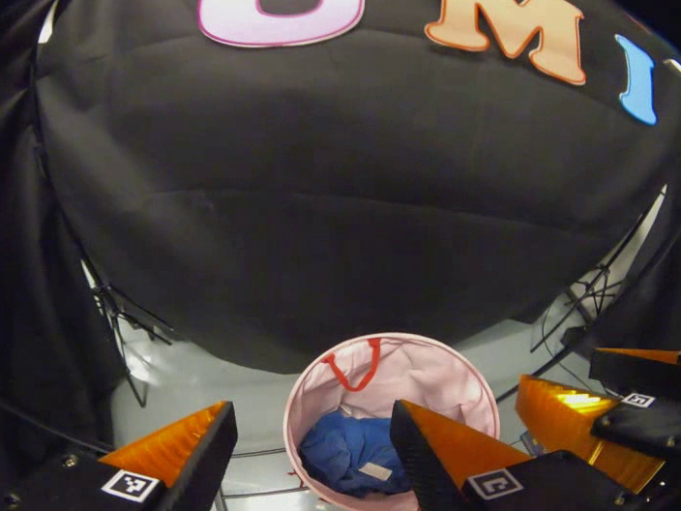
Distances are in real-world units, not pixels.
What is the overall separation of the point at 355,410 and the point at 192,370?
2.067ft

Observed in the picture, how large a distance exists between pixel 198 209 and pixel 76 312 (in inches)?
18.66

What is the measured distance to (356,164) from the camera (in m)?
0.519

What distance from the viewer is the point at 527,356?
1.053 meters

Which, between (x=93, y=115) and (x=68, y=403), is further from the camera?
(x=68, y=403)

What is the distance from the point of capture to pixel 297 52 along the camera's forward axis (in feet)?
1.260

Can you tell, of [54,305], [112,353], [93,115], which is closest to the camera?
[93,115]

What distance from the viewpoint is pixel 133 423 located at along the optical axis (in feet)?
2.333

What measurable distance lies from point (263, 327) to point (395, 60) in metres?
0.738

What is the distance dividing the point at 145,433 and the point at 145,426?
29 mm

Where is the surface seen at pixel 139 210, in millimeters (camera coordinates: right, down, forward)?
(-396, -112, 519)

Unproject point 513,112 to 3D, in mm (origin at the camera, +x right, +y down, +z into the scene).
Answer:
(315, -297, 439)

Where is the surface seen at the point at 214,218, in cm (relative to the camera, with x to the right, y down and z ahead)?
(-24.0, -8.5, 55.6)

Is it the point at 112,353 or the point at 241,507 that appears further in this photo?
the point at 112,353

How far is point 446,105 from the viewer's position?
45.5cm

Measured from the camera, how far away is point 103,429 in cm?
65.1

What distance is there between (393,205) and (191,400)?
91.1 centimetres

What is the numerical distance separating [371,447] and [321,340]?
0.357 m

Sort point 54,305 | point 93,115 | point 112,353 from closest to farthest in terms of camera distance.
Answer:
point 93,115 < point 54,305 < point 112,353

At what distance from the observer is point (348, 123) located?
470 mm

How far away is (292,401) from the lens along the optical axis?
1.416 feet

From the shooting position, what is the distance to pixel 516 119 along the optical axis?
446 mm
